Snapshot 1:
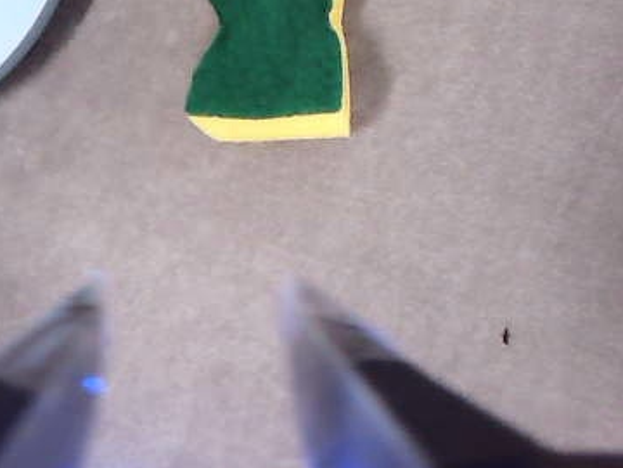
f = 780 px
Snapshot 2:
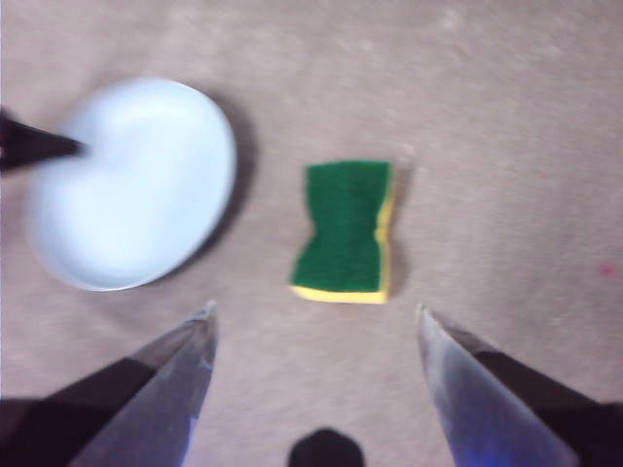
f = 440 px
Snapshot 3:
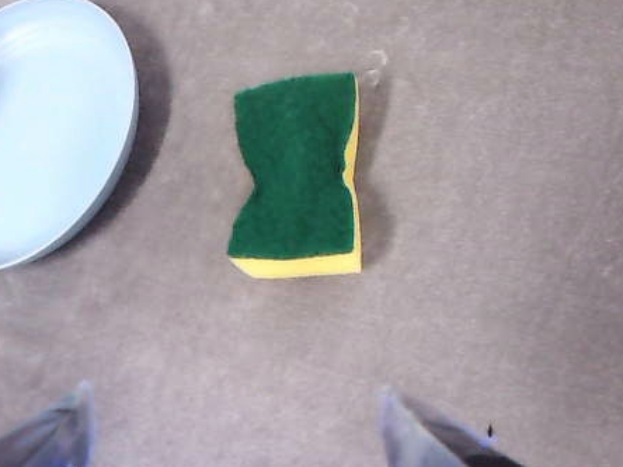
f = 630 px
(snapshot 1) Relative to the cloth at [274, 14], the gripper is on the left.
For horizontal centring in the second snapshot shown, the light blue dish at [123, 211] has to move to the right.
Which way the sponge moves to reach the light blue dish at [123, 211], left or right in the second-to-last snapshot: left.
